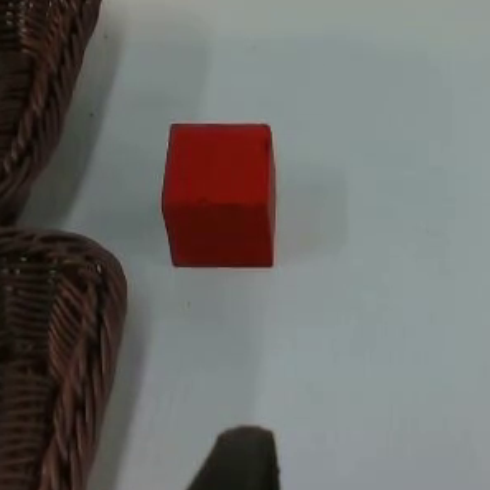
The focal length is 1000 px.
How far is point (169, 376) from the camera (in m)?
0.44
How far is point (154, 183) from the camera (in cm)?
51.7
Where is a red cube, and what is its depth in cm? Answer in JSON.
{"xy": [220, 193], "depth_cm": 44.7}
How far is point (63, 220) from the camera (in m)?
0.50
